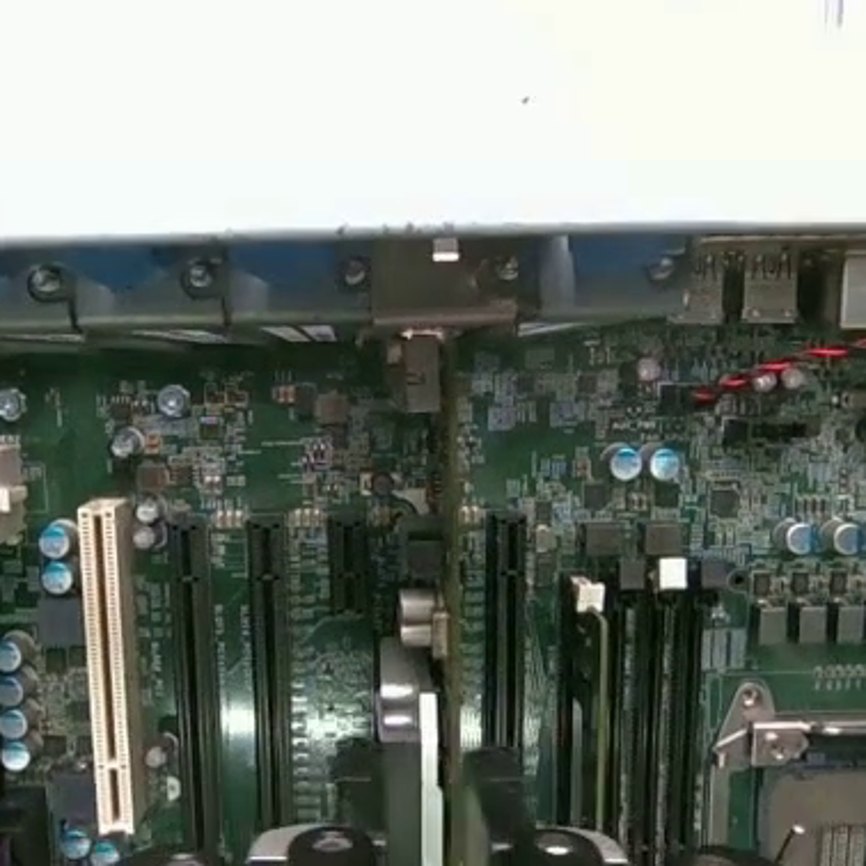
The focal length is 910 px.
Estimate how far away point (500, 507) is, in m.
0.235
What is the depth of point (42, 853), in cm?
23.6
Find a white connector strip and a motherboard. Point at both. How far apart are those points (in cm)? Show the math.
White connector strip: at (104, 523), depth ≈ 22.3 cm
Motherboard: at (699, 557), depth ≈ 23.3 cm
Offset across the image ≈ 15.1 cm
Depth offset = 23.3 - 22.3 = 1.0 cm
Distance = √(offset across the image² + depth offset²) = √(15.1² + 1.0²) = 15.1 cm
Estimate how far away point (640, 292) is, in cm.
12.1
